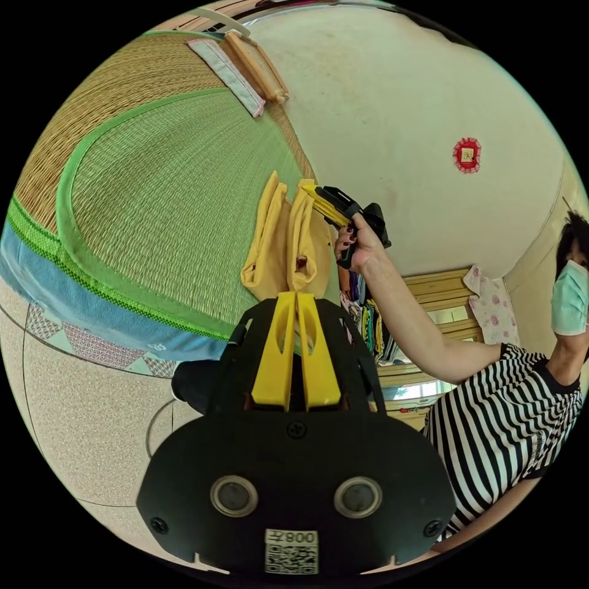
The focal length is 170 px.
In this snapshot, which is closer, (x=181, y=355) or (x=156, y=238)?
(x=156, y=238)

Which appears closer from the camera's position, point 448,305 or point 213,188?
point 213,188

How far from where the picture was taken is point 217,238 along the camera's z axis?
0.868 feet

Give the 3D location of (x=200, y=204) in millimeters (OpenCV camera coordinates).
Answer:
(-158, -155, 231)

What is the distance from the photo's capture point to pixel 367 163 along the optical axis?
0.99 metres

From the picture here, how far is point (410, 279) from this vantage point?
2356mm

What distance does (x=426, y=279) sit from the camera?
223.1 centimetres

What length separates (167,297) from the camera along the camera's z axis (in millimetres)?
170

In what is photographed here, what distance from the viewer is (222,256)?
271 millimetres

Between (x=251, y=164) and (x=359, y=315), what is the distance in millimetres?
1355

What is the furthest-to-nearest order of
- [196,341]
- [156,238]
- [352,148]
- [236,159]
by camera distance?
[352,148], [236,159], [196,341], [156,238]

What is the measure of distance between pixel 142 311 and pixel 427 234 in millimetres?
2298

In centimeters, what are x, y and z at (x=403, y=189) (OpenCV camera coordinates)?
(90.5, -93.5, 112.9)

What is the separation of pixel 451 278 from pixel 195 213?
3.15 metres

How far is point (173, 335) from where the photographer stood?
0.648 ft

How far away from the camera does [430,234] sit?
1.55 metres

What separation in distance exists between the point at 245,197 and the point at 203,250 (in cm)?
20.9

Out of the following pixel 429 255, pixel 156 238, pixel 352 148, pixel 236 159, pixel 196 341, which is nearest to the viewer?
pixel 156 238

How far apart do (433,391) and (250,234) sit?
278.9cm

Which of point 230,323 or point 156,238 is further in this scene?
point 230,323

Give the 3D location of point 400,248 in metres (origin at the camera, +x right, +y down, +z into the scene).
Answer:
(1.263, -0.622, 1.844)

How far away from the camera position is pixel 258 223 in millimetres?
382

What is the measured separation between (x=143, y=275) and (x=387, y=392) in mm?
2712
